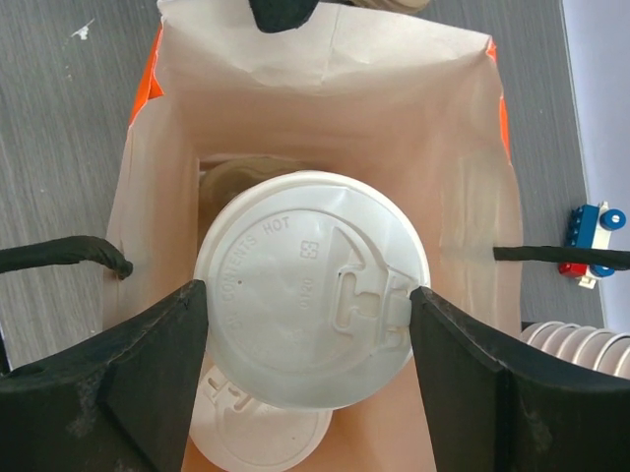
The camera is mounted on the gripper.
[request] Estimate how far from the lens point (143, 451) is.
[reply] 90 millimeters
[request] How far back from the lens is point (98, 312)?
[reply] 341 millimeters
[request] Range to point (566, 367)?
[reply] 76 millimeters
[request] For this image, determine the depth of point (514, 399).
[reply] 70 millimeters
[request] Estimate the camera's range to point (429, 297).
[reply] 127 millimeters
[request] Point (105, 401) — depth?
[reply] 74 millimeters
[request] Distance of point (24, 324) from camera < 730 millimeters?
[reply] Yes
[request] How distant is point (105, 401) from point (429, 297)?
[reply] 89 millimeters
